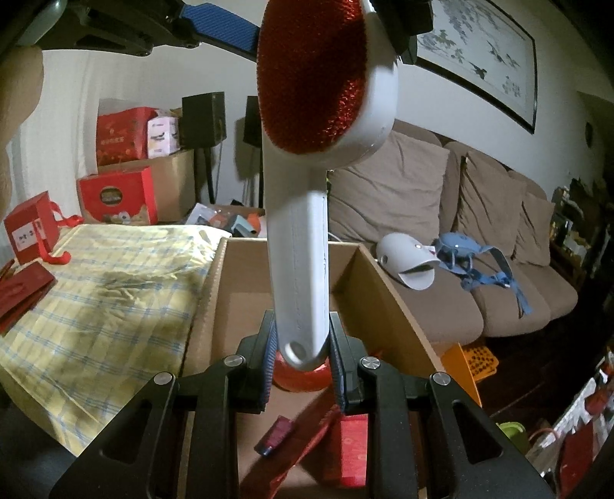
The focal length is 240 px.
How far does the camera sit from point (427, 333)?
21.91 inches

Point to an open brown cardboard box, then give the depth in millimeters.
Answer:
(388,292), 298 millimeters

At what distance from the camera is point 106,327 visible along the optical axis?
0.209 meters

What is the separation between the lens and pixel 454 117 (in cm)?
97.7

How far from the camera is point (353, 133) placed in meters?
0.060

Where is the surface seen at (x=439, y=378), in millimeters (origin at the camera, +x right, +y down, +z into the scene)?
(47, 42, 62)

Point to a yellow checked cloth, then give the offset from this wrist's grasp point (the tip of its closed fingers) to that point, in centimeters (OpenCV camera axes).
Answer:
(100, 292), offset (-29.9, 1.9, 12.4)

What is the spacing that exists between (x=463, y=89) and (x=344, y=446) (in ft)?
5.342

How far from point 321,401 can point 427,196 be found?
0.918 meters

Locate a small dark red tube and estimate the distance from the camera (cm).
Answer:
[275, 436], 20.1 cm

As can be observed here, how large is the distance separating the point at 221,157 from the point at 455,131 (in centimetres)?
132.8

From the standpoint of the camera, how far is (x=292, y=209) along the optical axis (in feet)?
0.285

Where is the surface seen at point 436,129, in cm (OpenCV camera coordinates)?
(75.4, -70.1, 102.5)

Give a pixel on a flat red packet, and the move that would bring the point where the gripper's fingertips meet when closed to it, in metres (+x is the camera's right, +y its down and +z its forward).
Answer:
(351, 449), offset (0.041, 0.125, 0.014)

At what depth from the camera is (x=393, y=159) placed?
84.6 centimetres

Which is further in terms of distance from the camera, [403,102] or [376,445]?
[403,102]

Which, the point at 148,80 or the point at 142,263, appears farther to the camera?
the point at 148,80

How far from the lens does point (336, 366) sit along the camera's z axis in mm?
82

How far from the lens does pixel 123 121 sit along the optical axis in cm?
58.2

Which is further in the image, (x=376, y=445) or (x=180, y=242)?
(x=180, y=242)

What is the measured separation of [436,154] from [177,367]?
1162mm
